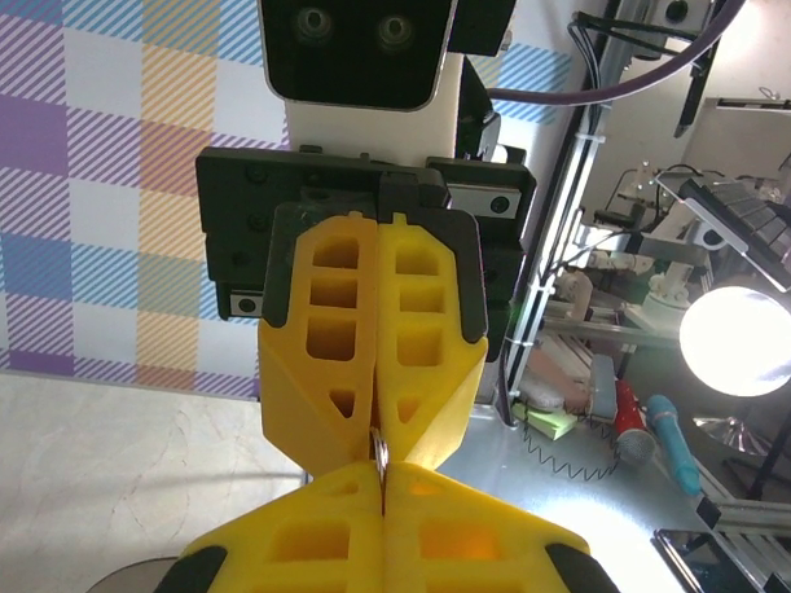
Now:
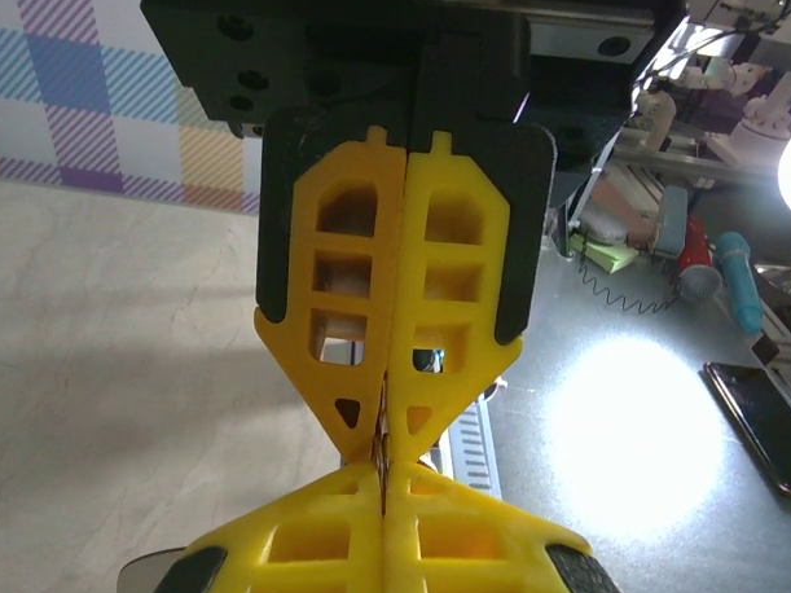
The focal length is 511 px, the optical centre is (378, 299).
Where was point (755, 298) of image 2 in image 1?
[689, 459]
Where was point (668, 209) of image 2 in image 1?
[598, 375]
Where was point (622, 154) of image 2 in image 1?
[552, 325]
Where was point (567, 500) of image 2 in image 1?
out of view
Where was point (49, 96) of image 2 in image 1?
[12, 286]
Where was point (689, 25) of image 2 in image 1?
[584, 226]
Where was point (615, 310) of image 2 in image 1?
[562, 478]
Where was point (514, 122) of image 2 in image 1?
moved
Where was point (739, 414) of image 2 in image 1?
[697, 586]
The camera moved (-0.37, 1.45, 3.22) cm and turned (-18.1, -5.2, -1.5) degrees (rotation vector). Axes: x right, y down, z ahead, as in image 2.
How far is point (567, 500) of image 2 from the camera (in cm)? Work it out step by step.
Match in image 1: out of view, so can't triangulate
Estimated depth ≈ 44.0 cm
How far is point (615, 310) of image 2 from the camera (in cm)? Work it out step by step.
Match in image 1: (562, 478)
Lens distortion: small
Without the rotation = (562, 478) rotated by (18.1, 5.2, 1.5) degrees = (601, 318)
Shift in x = 601 − 615 = -14 px
Pixels from centre = 601 − 378 = 223 px
Depth = (focal length × move right − pixels from centre × move ahead) / shift = (511 × (-0.37) − 223 × 3.22) / (-14) = (-189.07 − 718.06) / (-14) = -907.13 / (-14) = 64.8 cm
